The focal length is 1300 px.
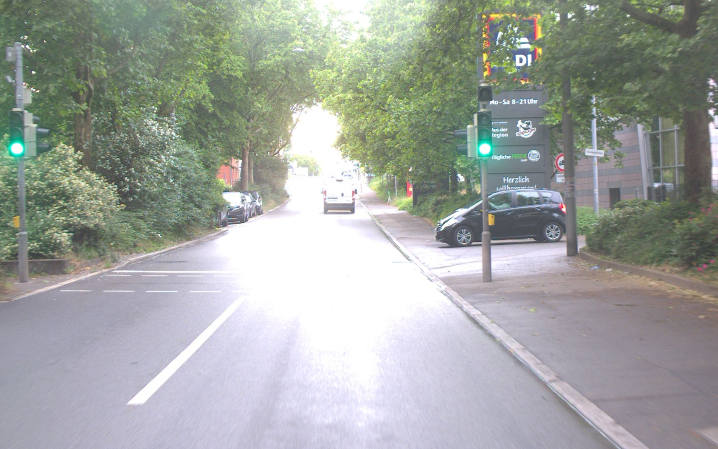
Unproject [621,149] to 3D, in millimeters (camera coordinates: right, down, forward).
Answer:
(10117, -2852, 50006)

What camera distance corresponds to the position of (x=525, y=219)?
3664cm

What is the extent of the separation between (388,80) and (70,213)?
2854 cm

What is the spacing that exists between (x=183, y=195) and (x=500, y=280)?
53.0 ft

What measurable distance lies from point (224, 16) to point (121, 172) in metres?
9.73

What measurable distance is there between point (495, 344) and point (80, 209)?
14.5 meters

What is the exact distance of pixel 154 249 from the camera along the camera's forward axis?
3344 centimetres

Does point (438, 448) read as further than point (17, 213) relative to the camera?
No

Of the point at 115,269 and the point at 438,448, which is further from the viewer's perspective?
the point at 115,269

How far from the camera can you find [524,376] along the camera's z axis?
11.4 m

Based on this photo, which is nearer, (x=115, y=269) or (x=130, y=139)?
(x=115, y=269)

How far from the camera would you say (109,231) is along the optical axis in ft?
98.8

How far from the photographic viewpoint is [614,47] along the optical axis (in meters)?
23.0

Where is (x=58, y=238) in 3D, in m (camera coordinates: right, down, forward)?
(-5.97, 0.28, 25.68)

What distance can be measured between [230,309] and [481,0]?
37.1 ft

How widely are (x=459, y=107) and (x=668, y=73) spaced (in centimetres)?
2069

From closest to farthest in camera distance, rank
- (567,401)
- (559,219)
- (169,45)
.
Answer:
(567,401) → (559,219) → (169,45)

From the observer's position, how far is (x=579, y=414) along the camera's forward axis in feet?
31.6

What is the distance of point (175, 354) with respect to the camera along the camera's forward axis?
12528mm

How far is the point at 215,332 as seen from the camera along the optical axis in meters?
14.9

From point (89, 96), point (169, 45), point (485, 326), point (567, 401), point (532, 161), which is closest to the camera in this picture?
point (567, 401)

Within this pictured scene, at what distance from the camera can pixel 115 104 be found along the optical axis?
1380 inches

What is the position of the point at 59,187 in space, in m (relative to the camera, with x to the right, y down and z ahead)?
(-6.12, -0.76, 26.48)
